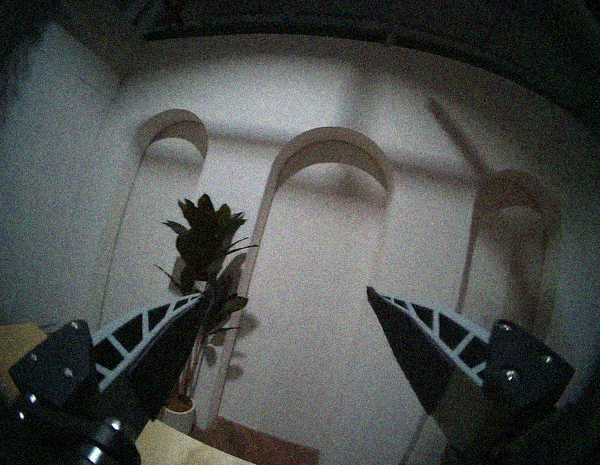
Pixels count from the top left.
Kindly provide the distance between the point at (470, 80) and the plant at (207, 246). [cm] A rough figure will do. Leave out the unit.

214

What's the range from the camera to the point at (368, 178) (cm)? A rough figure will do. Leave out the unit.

158

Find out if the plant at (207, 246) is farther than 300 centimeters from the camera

no

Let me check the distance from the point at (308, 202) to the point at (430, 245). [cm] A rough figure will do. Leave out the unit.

83

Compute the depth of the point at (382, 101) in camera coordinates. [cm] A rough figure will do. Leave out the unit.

144

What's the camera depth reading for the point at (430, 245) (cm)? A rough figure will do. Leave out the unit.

128

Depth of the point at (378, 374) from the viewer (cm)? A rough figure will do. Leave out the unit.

122

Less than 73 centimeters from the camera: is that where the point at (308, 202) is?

no

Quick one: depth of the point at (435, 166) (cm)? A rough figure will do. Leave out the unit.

134

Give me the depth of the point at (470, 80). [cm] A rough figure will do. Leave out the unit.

137

